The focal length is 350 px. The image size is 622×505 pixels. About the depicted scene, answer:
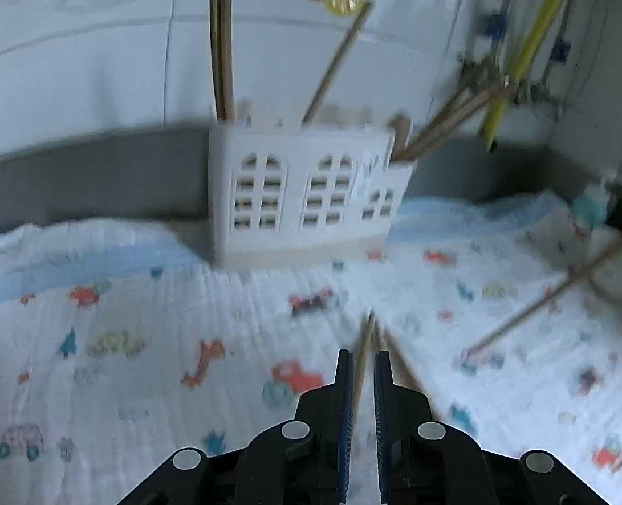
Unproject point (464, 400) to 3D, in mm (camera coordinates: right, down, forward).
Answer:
(114, 113, 231)

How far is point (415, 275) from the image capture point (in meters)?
0.353

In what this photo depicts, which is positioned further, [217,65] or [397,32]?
[397,32]

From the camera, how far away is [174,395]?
213 millimetres

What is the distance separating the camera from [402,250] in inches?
15.31

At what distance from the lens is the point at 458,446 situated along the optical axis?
0.066 m

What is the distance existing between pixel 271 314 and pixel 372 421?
0.119 m

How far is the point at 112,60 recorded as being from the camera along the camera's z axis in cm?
26.0

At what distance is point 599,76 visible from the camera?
40.7cm

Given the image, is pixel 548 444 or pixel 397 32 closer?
pixel 548 444

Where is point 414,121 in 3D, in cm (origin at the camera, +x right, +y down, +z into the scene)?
(13.3, -17.7, 43.1)

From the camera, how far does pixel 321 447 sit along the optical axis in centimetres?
7.5

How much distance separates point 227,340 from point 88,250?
178mm

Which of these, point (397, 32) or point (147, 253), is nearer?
point (147, 253)

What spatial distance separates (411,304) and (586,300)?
263 mm

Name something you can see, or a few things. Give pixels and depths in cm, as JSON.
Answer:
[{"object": "white utensil holder", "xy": [305, 200], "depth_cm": 29.8}, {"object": "printed cloth", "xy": [106, 361], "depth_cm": 22.3}]

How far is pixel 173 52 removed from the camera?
28.2 centimetres

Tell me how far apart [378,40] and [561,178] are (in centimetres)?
44.4
